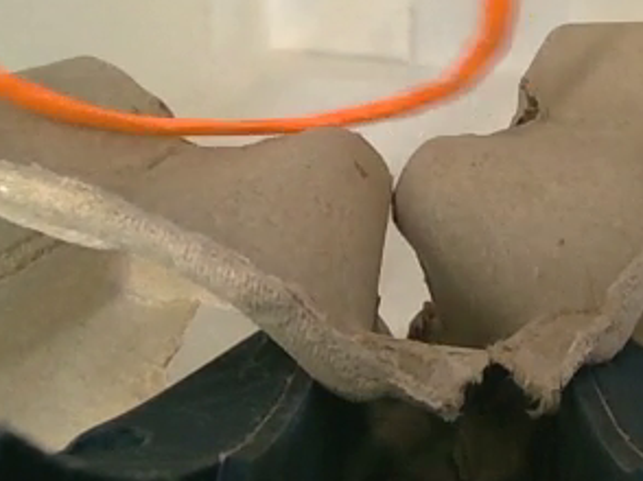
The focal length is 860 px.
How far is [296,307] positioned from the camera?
0.321 feet

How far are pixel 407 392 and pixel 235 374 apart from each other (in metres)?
0.02

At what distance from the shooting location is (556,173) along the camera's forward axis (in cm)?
12.1

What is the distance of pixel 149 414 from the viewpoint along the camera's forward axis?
0.290 ft

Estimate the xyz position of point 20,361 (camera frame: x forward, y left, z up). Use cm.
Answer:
(15.2, 4.9, -2.0)

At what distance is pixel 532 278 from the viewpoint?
11.2 centimetres

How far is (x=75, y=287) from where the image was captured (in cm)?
15.2

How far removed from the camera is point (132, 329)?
0.513 feet

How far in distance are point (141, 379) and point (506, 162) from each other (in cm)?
7.5

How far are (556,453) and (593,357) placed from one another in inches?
0.57

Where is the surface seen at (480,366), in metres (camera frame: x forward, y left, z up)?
(0.100, -0.019, -0.015)

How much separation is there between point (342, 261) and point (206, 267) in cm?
2.2

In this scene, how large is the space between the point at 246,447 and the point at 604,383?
39 mm

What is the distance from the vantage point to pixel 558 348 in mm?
98

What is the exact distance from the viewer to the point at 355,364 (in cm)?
9.9

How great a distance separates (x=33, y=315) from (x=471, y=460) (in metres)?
0.08

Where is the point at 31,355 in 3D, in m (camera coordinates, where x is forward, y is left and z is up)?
(0.153, 0.047, -0.019)

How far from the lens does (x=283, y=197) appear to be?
0.380 ft
